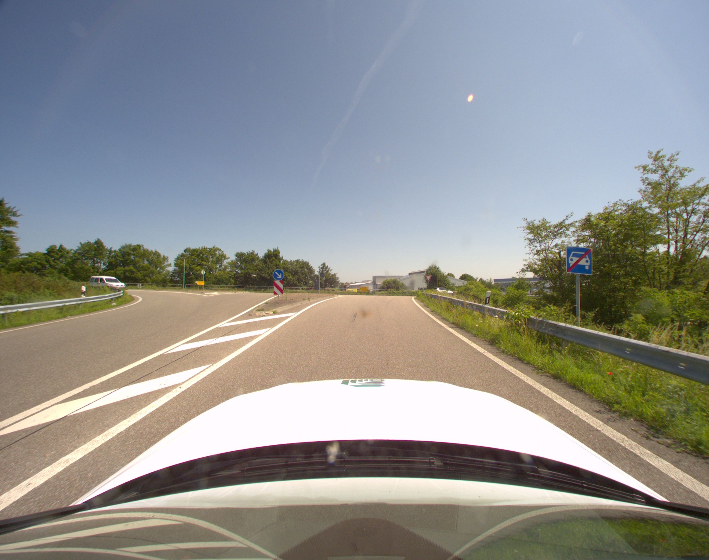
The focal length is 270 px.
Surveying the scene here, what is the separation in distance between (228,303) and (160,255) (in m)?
49.1

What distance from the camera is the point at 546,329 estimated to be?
5.55 m

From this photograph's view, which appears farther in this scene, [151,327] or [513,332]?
[151,327]

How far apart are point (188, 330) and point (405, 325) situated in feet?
22.4

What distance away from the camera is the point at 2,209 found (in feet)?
91.8

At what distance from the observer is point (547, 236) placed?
1347cm

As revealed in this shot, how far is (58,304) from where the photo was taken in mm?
12123

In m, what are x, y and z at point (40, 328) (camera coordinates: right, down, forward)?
(-10.79, 1.68, 8.96)

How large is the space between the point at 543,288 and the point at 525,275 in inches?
49.3

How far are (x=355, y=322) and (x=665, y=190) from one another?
11.9 m

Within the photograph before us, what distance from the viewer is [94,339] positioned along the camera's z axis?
691 centimetres

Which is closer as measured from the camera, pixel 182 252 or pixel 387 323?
pixel 387 323

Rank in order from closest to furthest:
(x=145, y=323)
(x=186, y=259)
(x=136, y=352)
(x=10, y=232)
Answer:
(x=136, y=352)
(x=145, y=323)
(x=10, y=232)
(x=186, y=259)

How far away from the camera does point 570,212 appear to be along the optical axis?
13044mm

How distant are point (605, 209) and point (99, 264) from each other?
71764 millimetres

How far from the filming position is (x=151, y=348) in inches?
236

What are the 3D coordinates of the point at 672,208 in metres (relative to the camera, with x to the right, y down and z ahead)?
(9.80, -2.16, 8.31)

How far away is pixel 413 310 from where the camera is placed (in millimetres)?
13810

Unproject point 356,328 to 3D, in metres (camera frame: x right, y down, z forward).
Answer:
(-0.09, 1.55, 8.37)

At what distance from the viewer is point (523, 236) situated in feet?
45.0

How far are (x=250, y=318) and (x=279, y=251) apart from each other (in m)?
47.4

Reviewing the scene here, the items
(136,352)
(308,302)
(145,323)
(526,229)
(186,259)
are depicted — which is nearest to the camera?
(136,352)
